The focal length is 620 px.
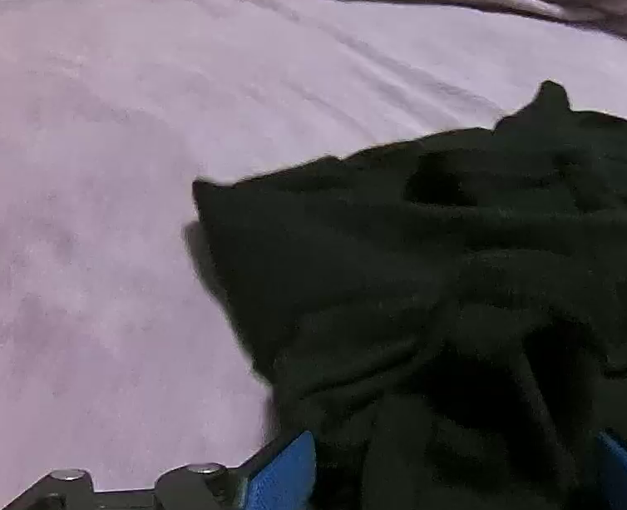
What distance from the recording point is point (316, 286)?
0.722ft

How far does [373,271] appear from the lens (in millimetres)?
225

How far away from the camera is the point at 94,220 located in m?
0.258

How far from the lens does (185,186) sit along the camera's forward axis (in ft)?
0.930

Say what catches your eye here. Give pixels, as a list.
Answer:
- crumpled black fabric garment (576, 269)

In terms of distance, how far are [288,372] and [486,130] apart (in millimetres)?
211

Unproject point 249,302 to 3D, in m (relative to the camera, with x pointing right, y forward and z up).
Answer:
(-0.023, 0.223, -0.017)

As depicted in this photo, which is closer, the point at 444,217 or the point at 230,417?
the point at 230,417

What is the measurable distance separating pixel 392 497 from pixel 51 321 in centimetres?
14.0

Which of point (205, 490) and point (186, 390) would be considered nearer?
point (205, 490)

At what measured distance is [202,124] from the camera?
0.327 metres

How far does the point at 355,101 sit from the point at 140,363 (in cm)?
22.1

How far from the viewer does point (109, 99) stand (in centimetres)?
33.8

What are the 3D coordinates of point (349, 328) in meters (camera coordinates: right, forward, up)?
(0.012, 0.205, -0.024)

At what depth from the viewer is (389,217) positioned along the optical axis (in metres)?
0.249

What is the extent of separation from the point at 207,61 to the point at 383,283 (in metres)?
0.233

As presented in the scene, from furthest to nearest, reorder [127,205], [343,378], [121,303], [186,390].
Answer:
[127,205] > [121,303] > [186,390] > [343,378]

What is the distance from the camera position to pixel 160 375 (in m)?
0.205
